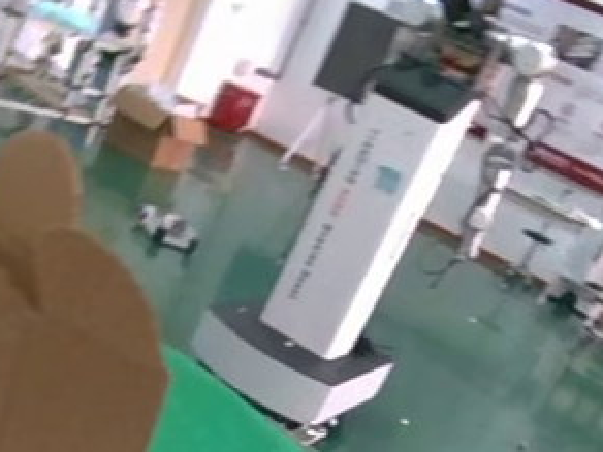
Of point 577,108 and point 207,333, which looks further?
point 577,108

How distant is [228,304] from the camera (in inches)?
103.84

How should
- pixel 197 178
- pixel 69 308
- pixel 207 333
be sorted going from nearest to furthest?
pixel 69 308 → pixel 207 333 → pixel 197 178

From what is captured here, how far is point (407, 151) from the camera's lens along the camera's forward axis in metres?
2.43

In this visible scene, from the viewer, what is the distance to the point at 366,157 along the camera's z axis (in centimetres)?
247.3

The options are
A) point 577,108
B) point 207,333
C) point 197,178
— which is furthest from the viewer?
point 577,108

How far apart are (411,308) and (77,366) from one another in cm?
455.9

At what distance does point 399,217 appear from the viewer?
245.2 centimetres

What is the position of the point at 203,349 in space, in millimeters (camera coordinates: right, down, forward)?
(-303, 382, 2455)

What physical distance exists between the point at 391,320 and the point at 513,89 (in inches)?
77.61

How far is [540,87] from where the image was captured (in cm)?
263.4

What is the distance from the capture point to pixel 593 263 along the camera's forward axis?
245.81 inches

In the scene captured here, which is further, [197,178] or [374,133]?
[197,178]

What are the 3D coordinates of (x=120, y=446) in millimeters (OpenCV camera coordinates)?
(-56, 69, 243)

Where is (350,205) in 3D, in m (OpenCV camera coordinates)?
(0.142, -0.056, 2.486)

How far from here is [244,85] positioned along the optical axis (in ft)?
22.39

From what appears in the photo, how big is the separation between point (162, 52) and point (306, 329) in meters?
4.21

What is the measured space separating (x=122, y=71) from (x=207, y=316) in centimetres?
333.9

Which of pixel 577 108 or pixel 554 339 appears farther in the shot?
pixel 577 108

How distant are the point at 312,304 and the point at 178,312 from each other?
33.48 inches

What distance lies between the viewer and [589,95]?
6423mm

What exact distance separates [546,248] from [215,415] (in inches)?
232.36

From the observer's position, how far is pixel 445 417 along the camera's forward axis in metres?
3.43
